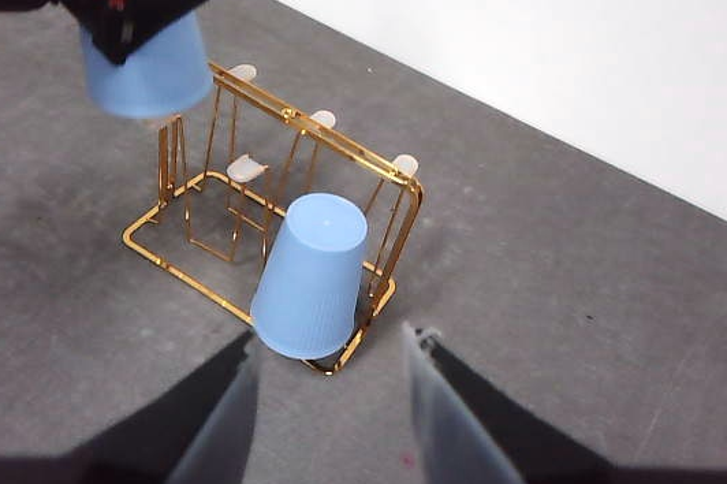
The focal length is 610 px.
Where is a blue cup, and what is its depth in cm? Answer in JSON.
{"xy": [304, 302], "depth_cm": 42.2}
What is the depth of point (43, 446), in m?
0.41
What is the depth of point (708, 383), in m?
0.58
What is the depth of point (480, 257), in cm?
63.2
